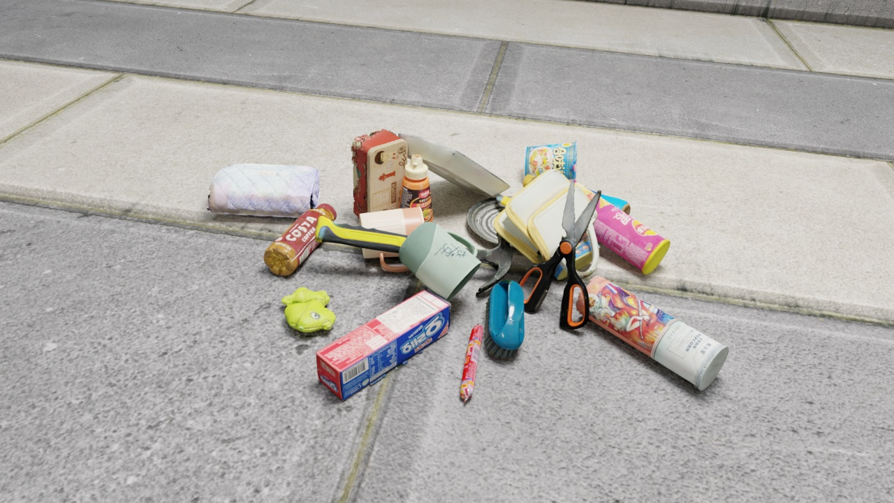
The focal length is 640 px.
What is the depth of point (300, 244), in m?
1.084
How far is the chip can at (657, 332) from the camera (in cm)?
94.3
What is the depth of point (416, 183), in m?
1.127
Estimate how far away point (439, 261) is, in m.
0.948
